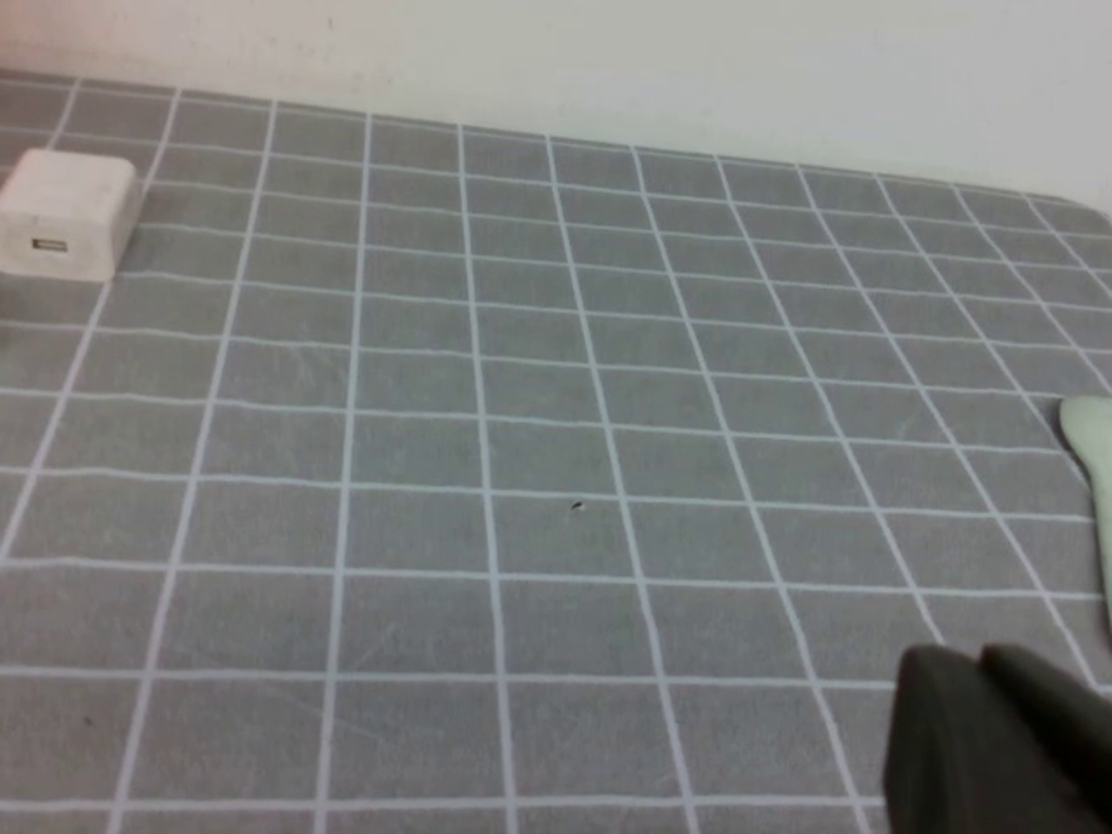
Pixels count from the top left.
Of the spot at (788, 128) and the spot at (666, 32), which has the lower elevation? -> spot at (788, 128)
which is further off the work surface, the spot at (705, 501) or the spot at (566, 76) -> spot at (566, 76)
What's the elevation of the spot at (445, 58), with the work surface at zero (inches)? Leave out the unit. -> 1.4
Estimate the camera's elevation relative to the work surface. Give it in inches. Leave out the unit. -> 10.7
